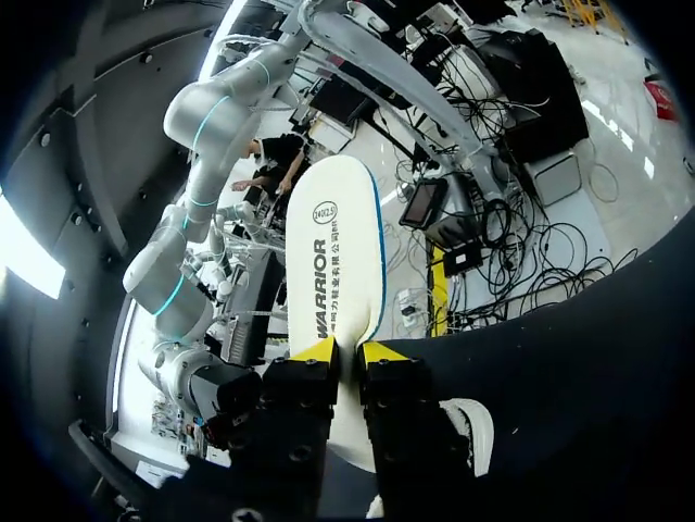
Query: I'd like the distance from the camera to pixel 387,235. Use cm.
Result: About 177.0 cm
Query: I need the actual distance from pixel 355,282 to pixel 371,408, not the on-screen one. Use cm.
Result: About 6.1 cm
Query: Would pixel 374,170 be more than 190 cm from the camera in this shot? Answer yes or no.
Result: Yes
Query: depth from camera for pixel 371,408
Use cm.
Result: About 6.4 cm
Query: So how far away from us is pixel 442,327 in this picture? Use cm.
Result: About 100.6 cm
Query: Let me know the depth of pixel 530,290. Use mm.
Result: About 696 mm
